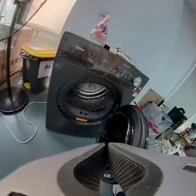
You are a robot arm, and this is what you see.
**Question:** The point at (128, 59) and the machine at (88, 93): which of them is farther from the lens?
**Answer:** machine at (88, 93)

**Question:** The point at (60, 50) and the point at (56, 119): which of them is farther from the lens?
**Answer:** point at (56, 119)

**Question:** The point at (134, 38) and the point at (102, 111): which of them is farther from the lens?
**Answer:** point at (134, 38)

**Question:** The point at (173, 137) and the point at (170, 66): which of them is farther from the lens?
**Answer:** point at (173, 137)

**Question:** how far the machine at (88, 93) from the point at (60, 50)
Measure in inches. Number only.
**Answer:** 15.1

